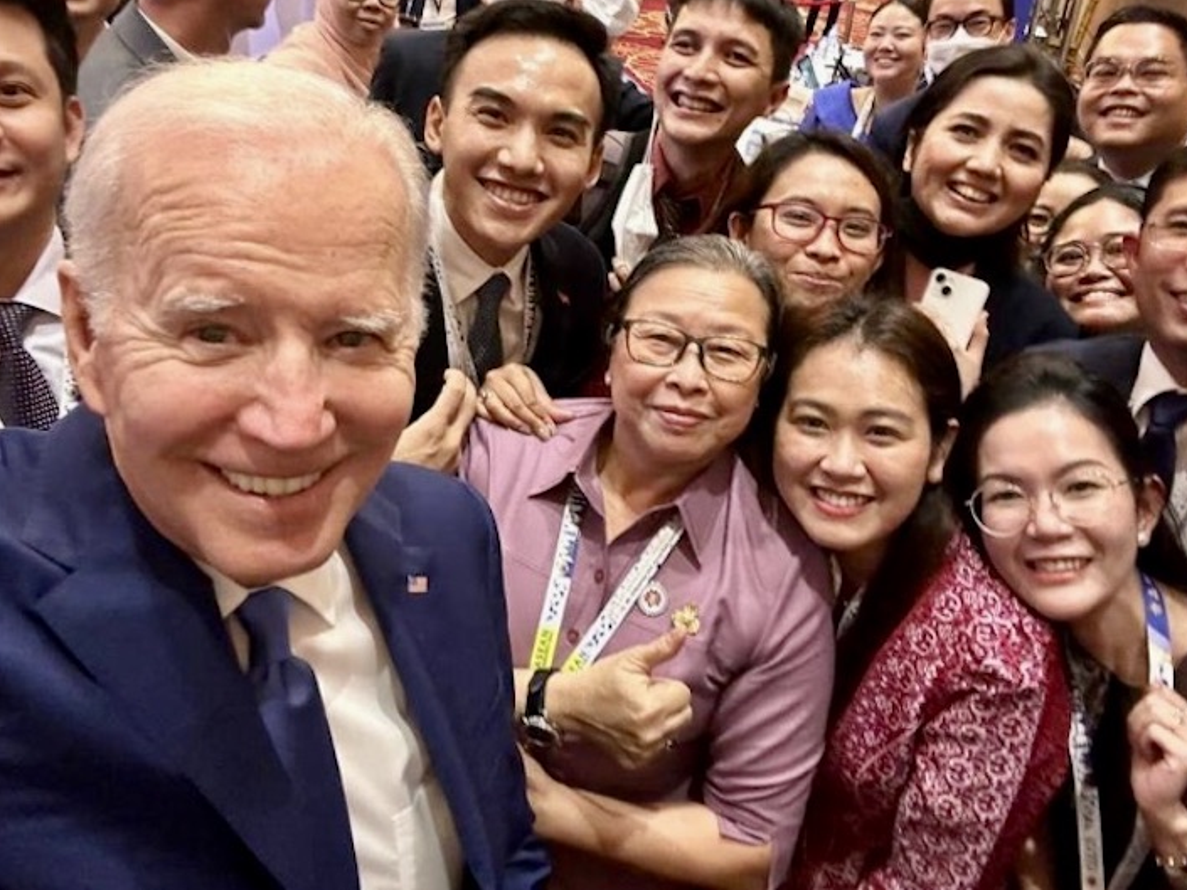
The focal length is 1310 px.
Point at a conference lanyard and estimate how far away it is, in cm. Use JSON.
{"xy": [613, 603], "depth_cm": 115.6}
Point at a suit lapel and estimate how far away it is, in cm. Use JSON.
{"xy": [159, 645], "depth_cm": 75.9}
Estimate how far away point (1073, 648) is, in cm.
118.3
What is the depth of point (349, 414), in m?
0.800
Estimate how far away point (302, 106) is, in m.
0.796
